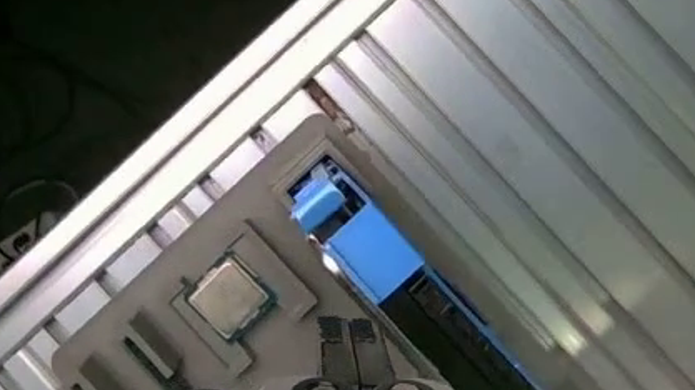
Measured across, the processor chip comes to 3 centimeters.
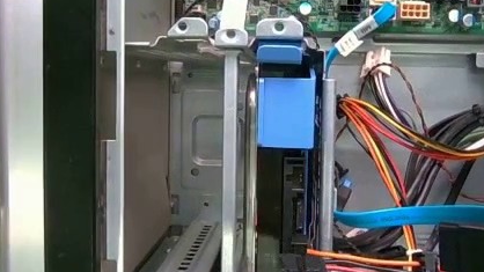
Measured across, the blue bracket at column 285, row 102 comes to 2 centimeters.
